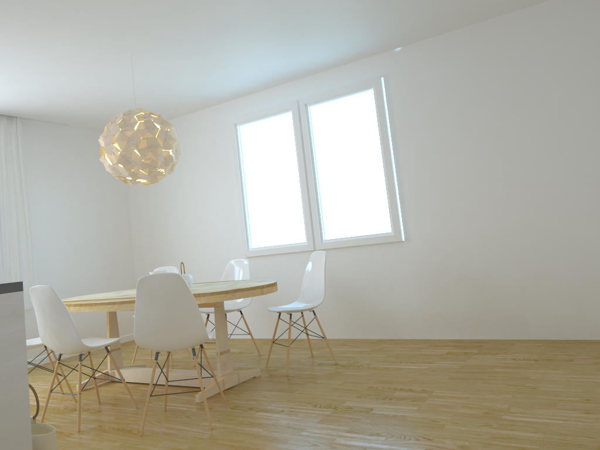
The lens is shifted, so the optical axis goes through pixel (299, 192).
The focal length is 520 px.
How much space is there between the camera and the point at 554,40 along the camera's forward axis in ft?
13.7

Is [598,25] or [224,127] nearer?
[598,25]

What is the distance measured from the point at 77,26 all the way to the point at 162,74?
3.95 feet

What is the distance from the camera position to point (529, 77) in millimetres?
4266

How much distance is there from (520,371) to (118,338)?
2.66 meters

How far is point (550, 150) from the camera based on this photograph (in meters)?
4.17

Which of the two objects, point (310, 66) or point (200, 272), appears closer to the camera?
point (310, 66)

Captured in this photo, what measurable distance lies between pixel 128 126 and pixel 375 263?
8.41 feet

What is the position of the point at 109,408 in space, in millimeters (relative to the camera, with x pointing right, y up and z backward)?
(-1320, -1494, -3589)

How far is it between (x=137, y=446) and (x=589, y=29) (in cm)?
427

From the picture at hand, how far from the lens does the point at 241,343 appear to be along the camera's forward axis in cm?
554

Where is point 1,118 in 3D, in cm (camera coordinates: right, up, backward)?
(-321, 80, -558)

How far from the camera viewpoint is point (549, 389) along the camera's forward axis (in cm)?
294

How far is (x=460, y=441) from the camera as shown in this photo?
2374 mm

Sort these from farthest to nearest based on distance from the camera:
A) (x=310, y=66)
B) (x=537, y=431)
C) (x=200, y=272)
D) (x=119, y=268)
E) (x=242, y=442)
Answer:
(x=119, y=268) > (x=200, y=272) > (x=310, y=66) > (x=242, y=442) > (x=537, y=431)

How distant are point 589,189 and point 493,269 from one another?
978mm

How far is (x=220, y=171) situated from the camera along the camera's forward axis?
6058 mm

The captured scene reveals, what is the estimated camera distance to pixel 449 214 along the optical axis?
181 inches

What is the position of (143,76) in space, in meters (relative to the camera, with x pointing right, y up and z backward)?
(-1.47, 1.09, -4.89)

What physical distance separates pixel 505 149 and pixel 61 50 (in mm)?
3706

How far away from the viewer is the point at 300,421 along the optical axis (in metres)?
2.88

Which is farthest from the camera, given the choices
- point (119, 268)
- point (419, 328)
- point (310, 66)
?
point (119, 268)

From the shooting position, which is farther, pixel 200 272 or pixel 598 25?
pixel 200 272
